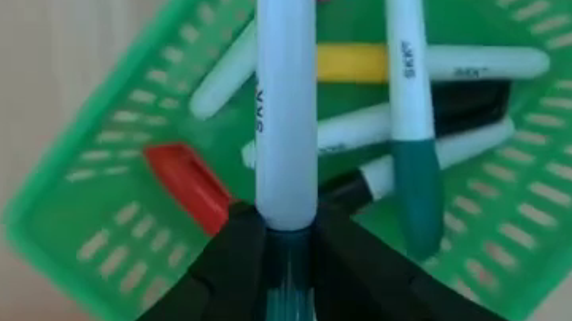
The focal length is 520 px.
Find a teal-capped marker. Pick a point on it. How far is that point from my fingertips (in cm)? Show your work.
Where the fingertips would meet: pixel (280, 223), depth ~ 11.0 cm
Teal-capped marker: pixel (413, 151), depth ~ 14.6 cm
Ahead = object depth - fingertip depth = 14.6 - 11.0 = 3.6 cm
Right of the fingertips ~ 4.1 cm
Down from the fingertips ~ -1.4 cm
Distance = sqrt(ahead**2 + right**2 + down**2) = sqrt(3.6**2 + 4.1**2 + (-1.4)**2) = 5.6 cm
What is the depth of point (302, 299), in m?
0.095
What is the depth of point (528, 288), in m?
0.118
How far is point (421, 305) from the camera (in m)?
0.064
